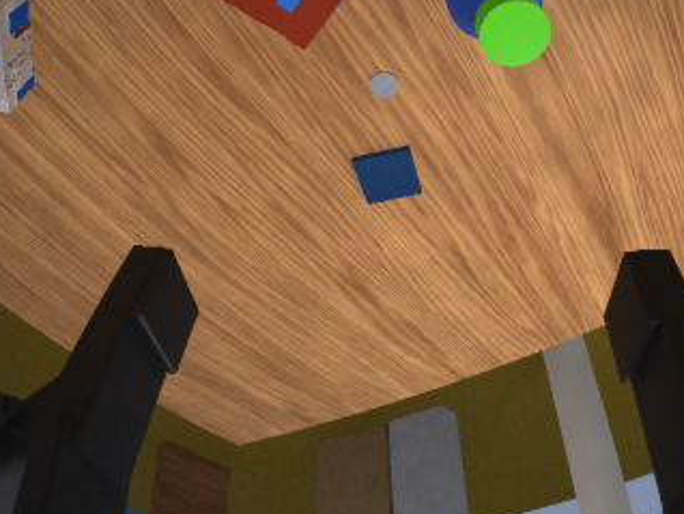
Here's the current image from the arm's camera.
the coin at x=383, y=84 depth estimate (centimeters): 36.9
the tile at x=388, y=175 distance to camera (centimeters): 42.6
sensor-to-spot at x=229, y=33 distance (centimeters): 34.6
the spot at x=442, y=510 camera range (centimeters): 207.0
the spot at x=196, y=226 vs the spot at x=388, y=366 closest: spot at x=196, y=226
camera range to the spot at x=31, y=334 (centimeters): 214.6
